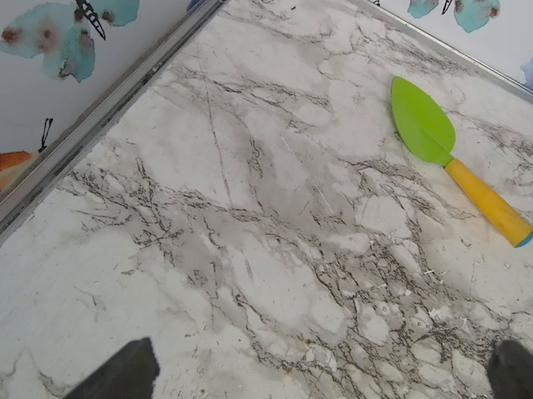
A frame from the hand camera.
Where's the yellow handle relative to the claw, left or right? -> right
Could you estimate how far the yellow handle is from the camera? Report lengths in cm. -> 34 centimeters
